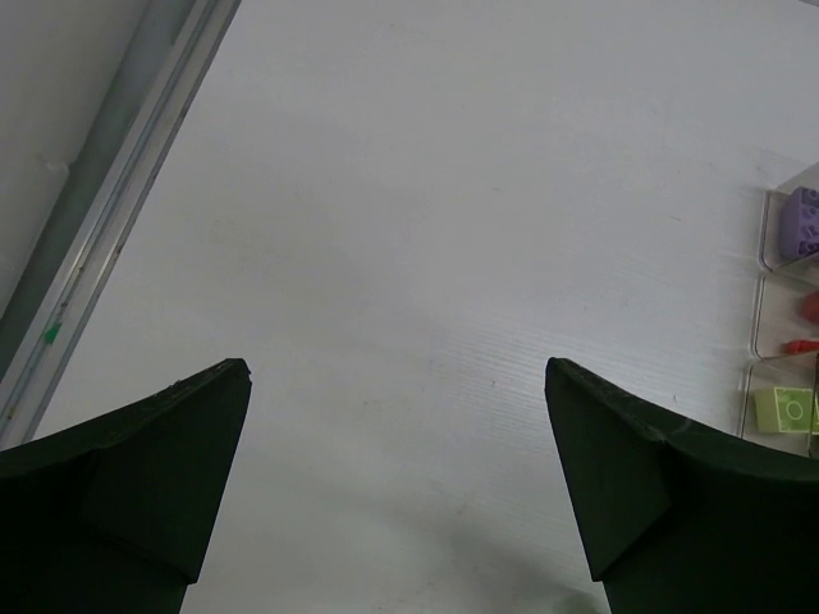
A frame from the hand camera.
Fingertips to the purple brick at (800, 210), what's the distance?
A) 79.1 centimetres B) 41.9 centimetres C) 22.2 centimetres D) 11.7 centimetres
B)

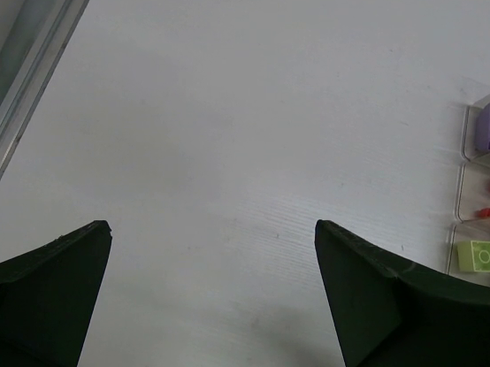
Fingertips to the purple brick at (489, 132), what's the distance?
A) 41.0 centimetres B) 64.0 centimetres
A)

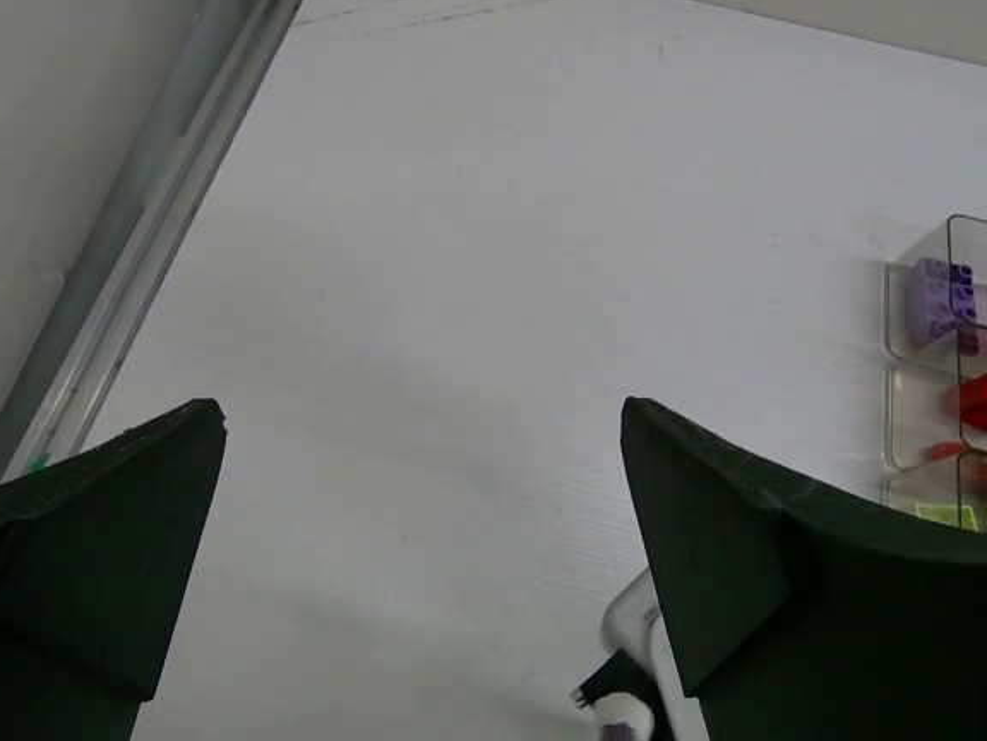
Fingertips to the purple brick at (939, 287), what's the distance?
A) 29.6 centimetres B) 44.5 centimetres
B)

